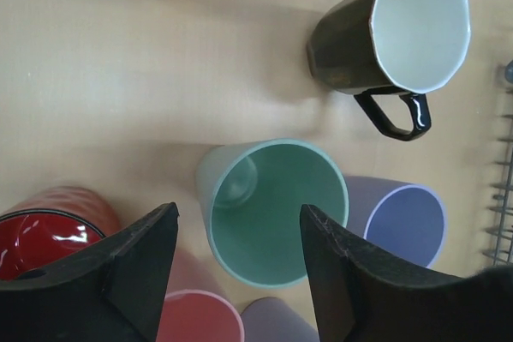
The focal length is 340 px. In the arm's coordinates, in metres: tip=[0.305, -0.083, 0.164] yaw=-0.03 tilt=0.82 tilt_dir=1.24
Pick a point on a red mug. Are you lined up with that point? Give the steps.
Red mug: pixel (57, 222)
Where the gripper would land if lowered vertically: (202, 182)
Error right in the image ≈ -0.108 m
Error up in the image ≈ -0.035 m
Image right, in the arm's axes = (cos(yaw), sin(yaw)) = (cos(-0.03), sin(-0.03)) = (1.000, -0.030)
Image up, in the arm's axes = (-sin(yaw), cos(yaw)) = (0.030, 1.000)
Move = error right × image right + error up × image up = -0.108 × (1.000, -0.030) + (-0.035) × (0.030, 1.000) = (-0.109, -0.032) m
Target = tip + move = (0.305, -0.083) + (-0.109, -0.032) = (0.196, -0.115) m
Distance to move = √((-0.109)² + (-0.032)²) = 0.114 m
Lined up (within 0.02 m)? 0.114 ≥ 0.02, so no
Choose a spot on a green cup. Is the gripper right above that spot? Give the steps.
Green cup: pixel (253, 185)
Where the gripper would land if lowered vertically: (202, 182)
Error right in the image ≈ 0.056 m
Error up in the image ≈ -0.013 m
Image right, in the arm's axes = (cos(yaw), sin(yaw)) = (cos(-0.03), sin(-0.03)) = (1.000, -0.030)
Image up, in the arm's axes = (-sin(yaw), cos(yaw)) = (0.030, 1.000)
Move = error right × image right + error up × image up = 0.056 × (1.000, -0.030) + (-0.013) × (0.030, 1.000) = (0.056, -0.015) m
Target = tip + move = (0.305, -0.083) + (0.056, -0.015) = (0.361, -0.098) m
Distance to move = √(0.056² + (-0.015)²) = 0.058 m
Lined up (within 0.02 m)? 0.058 ≥ 0.02, so no
